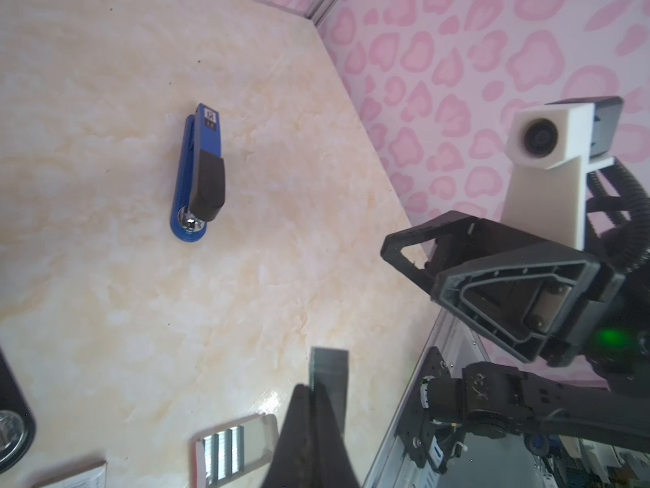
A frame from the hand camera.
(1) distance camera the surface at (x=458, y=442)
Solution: 48.7 cm.
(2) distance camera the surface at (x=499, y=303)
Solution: 18.1 cm.
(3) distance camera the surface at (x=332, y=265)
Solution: 43.9 cm.
